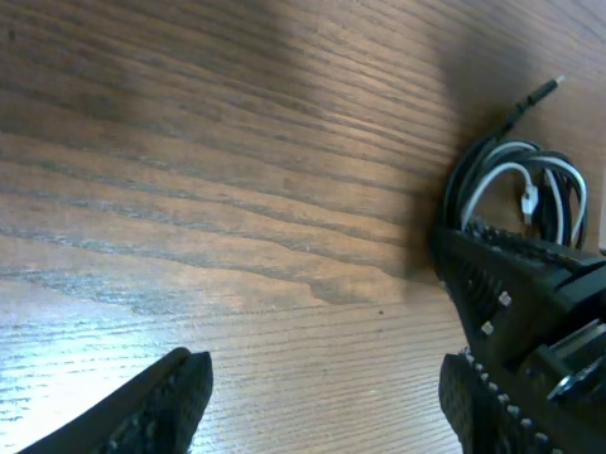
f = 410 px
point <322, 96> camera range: 19.0 centimetres
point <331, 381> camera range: 21.6 centimetres
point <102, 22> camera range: 14.5 centimetres
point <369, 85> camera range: 20.1 centimetres
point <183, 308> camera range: 17.3 centimetres
